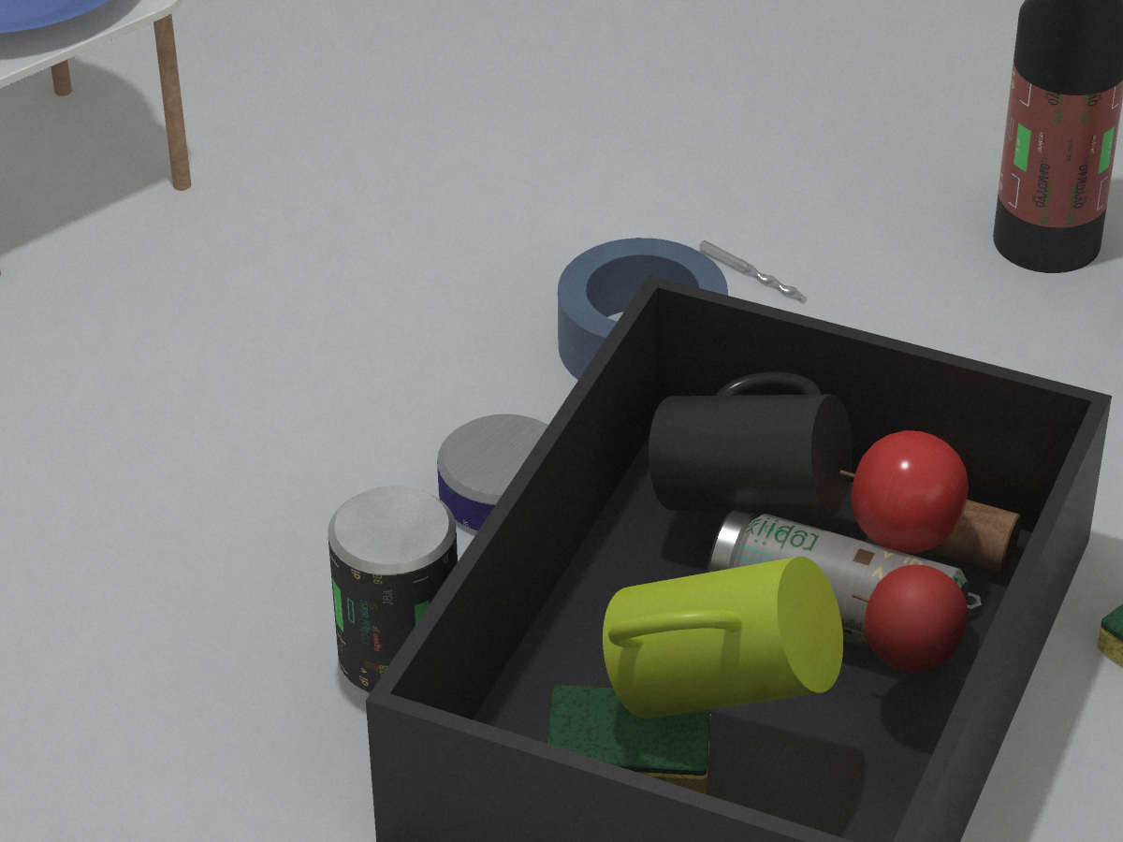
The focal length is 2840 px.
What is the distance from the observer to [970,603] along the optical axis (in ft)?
5.690

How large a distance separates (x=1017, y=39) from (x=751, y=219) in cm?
24.3

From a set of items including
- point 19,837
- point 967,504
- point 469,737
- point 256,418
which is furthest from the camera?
point 256,418

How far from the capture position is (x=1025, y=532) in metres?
1.782

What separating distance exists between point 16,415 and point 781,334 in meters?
0.513

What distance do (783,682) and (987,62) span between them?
79.8 centimetres

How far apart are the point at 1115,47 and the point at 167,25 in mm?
649

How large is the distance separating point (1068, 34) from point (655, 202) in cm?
33.9

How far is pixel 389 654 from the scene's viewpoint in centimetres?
165.3

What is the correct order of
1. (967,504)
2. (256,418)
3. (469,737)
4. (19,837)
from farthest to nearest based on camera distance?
(256,418) > (967,504) > (19,837) > (469,737)

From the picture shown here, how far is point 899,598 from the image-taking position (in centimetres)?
160.2

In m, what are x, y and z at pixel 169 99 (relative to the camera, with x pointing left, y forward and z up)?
(0.278, 2.013, 0.228)

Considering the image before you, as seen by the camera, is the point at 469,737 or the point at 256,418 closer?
the point at 469,737

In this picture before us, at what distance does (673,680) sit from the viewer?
1.561 metres

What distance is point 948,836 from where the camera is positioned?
154.8 cm

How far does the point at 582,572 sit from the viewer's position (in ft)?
5.767

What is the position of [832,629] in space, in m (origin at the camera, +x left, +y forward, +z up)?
(-0.150, 1.574, -0.116)

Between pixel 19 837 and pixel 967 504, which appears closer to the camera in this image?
pixel 19 837

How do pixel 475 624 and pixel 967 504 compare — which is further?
pixel 967 504

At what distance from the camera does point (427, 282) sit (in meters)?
1.982

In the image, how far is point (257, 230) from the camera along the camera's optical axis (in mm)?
2028

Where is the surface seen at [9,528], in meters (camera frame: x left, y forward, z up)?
(0.349, 1.796, -0.068)

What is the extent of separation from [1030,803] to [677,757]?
0.675 ft
